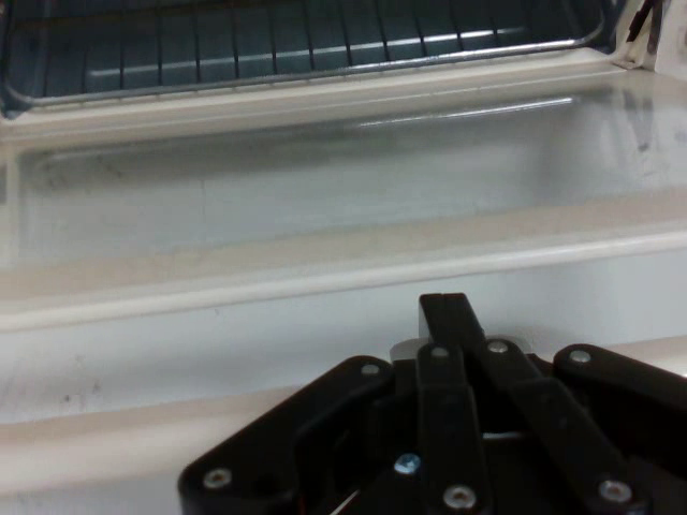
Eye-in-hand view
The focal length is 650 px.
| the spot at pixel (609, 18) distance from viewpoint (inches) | 16.2 |
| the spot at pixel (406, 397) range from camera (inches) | 5.4 |
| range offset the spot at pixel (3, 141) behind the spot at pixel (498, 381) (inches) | 11.1 |
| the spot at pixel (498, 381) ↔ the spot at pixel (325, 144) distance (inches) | 11.5 |
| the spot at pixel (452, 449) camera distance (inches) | 4.2 |
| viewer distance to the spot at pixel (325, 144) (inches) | 16.0 |
